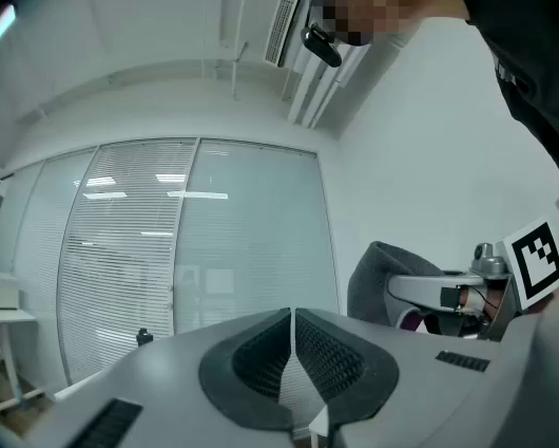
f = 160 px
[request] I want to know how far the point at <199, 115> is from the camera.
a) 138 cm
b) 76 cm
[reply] a)
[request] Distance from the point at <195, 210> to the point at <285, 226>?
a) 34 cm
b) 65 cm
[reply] b)
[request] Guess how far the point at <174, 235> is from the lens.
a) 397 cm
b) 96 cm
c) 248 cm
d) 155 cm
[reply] b)
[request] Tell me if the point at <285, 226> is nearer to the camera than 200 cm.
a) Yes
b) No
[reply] a)
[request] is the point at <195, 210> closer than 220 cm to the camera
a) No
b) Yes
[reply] b)
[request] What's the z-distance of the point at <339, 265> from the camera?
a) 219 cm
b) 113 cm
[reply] b)
